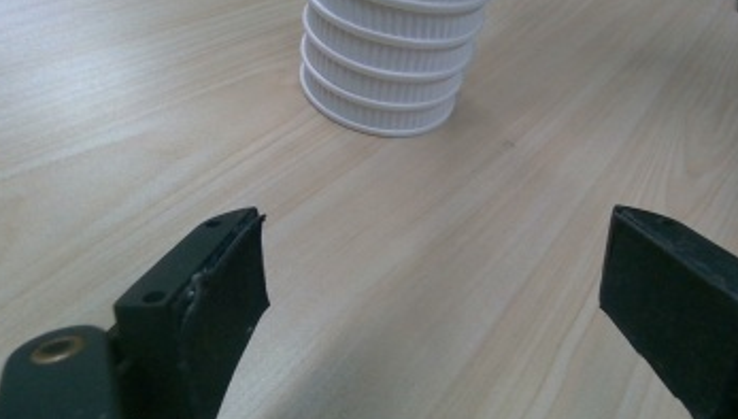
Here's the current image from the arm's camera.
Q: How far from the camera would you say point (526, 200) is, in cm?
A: Approximately 19.8 cm
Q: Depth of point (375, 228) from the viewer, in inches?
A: Approximately 6.9 in
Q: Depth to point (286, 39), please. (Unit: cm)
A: Approximately 25.0 cm
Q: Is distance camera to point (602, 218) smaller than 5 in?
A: No
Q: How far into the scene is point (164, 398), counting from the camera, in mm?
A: Approximately 67 mm
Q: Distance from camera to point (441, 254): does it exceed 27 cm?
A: No
